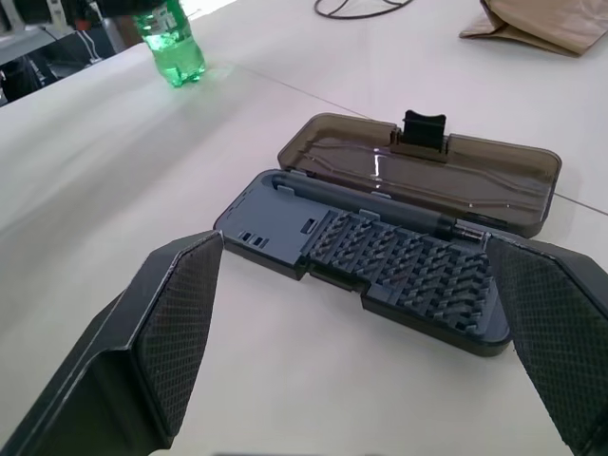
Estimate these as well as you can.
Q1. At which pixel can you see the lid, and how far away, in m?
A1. (x=427, y=172), 0.295 m

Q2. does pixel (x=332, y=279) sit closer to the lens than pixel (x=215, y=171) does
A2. yep

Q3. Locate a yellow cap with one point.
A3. I can't see the yellow cap here.

